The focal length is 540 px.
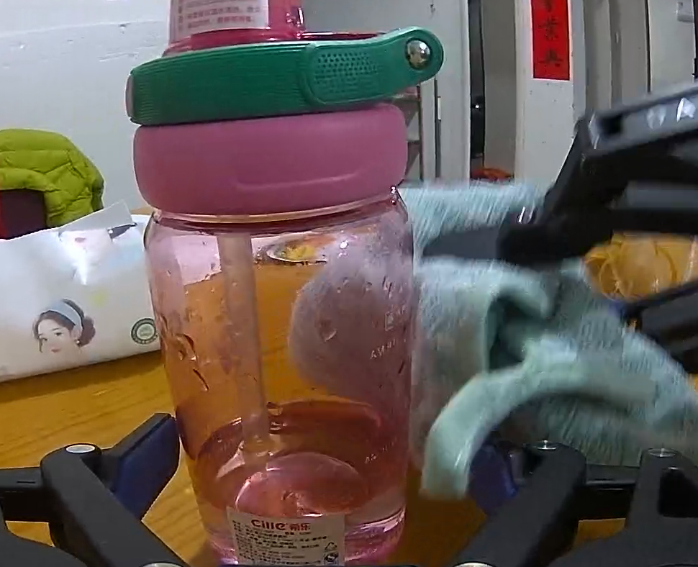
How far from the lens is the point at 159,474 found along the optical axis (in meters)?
0.114

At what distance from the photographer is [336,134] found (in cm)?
9.6

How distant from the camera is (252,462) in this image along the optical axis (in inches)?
4.57

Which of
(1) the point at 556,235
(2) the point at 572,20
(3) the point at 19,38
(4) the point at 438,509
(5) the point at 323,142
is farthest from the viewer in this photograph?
(2) the point at 572,20

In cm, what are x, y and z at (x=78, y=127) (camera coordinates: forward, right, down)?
(143.1, -81.7, -47.9)

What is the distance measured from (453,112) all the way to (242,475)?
2.933 metres

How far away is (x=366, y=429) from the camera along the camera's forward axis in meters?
0.119

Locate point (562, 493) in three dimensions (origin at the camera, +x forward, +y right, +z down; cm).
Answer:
(8.0, 3.6, 3.5)

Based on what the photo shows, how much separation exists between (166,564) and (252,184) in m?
0.065

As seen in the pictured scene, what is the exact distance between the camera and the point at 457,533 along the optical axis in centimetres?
18.2

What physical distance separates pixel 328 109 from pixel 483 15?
114.54 inches

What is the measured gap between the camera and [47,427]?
24.4 centimetres

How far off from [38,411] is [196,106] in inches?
9.59

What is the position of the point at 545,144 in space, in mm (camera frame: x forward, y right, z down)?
(2550, 1010, -706)

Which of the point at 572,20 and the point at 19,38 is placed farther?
the point at 572,20

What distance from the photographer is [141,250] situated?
306 millimetres

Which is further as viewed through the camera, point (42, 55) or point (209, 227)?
point (42, 55)

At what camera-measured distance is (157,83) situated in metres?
0.091

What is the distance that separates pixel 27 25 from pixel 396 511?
5.405 feet

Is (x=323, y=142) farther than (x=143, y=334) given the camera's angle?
No

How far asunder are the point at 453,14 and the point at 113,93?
1.911 m

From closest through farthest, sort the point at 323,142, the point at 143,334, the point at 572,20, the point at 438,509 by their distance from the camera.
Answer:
the point at 323,142, the point at 438,509, the point at 143,334, the point at 572,20

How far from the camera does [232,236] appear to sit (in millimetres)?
100
